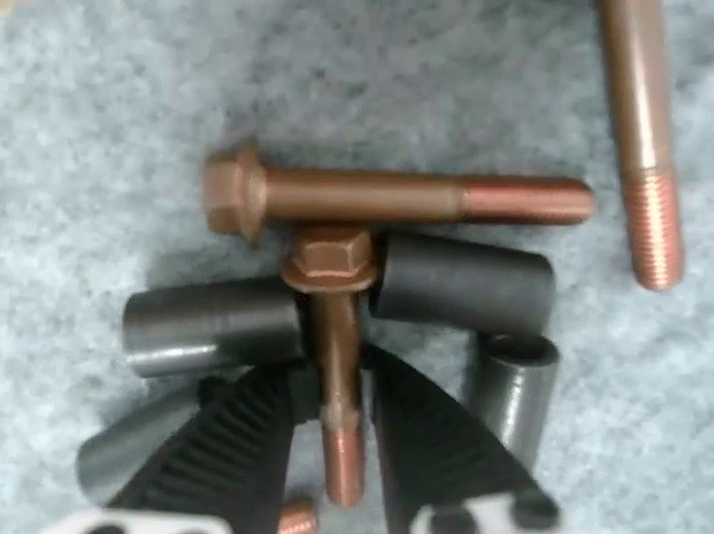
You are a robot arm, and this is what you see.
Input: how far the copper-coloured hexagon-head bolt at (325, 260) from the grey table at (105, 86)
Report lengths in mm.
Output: 53 millimeters
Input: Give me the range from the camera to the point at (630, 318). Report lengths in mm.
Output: 121 millimeters
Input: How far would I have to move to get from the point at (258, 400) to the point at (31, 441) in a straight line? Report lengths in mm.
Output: 66 millimeters
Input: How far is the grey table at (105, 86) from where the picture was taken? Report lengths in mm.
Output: 98 millimeters
